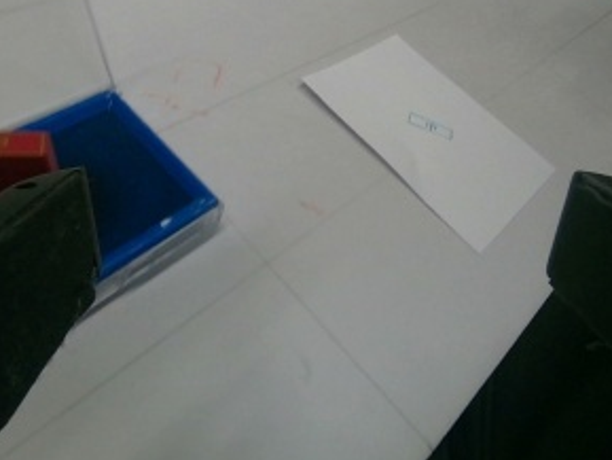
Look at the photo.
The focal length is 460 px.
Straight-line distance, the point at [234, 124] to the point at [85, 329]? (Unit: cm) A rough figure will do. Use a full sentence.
The point at [234, 124] and the point at [85, 329] are 13cm apart.
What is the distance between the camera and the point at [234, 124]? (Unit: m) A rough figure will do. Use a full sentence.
The camera sees the point at [234, 124] at a depth of 0.26m.
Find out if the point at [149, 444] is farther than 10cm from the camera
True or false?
true
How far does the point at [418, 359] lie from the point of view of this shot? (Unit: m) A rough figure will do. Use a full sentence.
The range from the camera to the point at [418, 359] is 0.21m.
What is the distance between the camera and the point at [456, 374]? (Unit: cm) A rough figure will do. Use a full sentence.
In camera coordinates, the point at [456, 374] has a depth of 21cm.
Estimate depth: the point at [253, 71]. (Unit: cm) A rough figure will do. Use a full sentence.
The point at [253, 71] is at a depth of 28cm.
